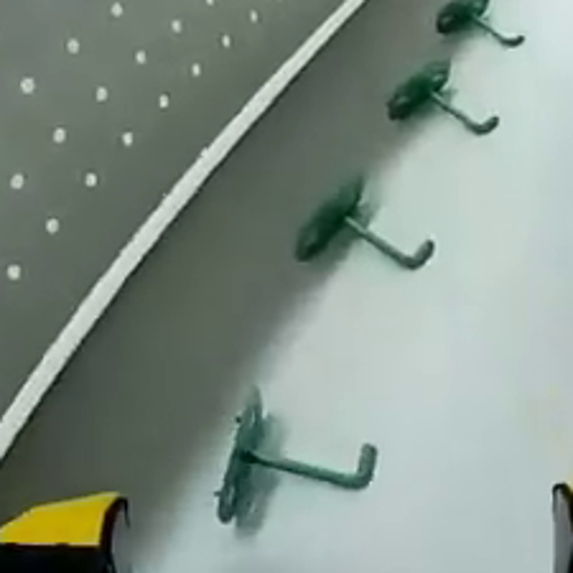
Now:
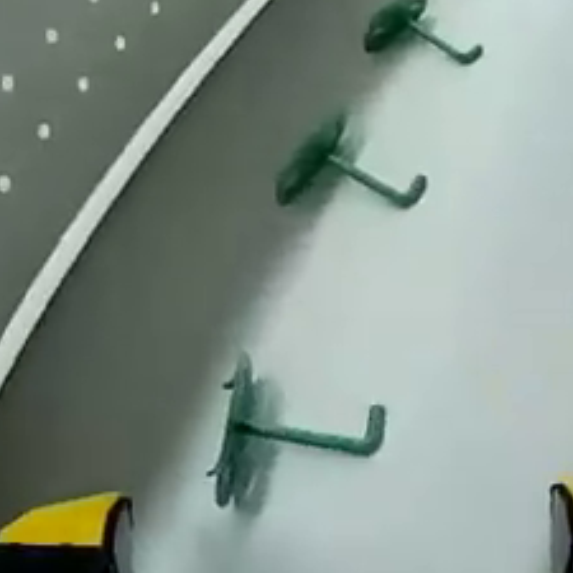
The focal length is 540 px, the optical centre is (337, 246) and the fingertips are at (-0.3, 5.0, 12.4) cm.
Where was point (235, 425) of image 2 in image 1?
[241, 454]
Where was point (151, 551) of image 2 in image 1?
[156, 565]
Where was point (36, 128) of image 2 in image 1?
[84, 176]
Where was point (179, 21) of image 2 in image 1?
[217, 85]
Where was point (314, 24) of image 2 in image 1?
[338, 93]
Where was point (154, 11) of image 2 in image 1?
[195, 73]
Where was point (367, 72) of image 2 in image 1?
[388, 140]
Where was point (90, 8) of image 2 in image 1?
[137, 69]
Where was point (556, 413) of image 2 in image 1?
[550, 452]
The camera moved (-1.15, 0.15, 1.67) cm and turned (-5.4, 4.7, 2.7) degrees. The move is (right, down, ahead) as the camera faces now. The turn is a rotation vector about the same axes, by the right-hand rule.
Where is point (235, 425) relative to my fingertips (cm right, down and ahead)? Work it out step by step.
In image 1: (241, 454)
Lens distortion: large, but it mostly cancels out here
Corrected for the turn = (241, 454) rotated by (5.4, -4.7, -2.7) degrees = (207, 406)
Parallax in x = 207 - 235 = -28 px
Pixels from centre = 207 - 337 = -130 px
Depth = (focal length * move right - pixels from centre * move ahead) / parallax = (540 * (-1.15) - (-130) * 1.67) / (-28) = (-621 - (-217.1)) / (-28) = -403.9 / (-28) = 14.4 cm
Right of the camera ~ -2.9 cm
Down from the camera ~ 5.0 cm
Offset = (right, down, depth) - fingertips = (-2.9, 5.0, 14.4) - (-0.3, 5.0, 12.4) = (-2.6, 0.0, 2.0) cm
Between the fingers? no
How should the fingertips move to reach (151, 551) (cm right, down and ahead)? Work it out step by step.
In image 1: (156, 565)
Lens distortion: too large to triangulate
Depth ~ 13.8 cm
Right of the camera ~ -5.6 cm
Down from the camera ~ 9.2 cm
Offset = (right, down, depth) - fingertips = (-5.6, 9.2, 13.8) - (-0.3, 5.0, 12.4) = (-5.3, 4.2, 1.4) cm
Between the fingers? no
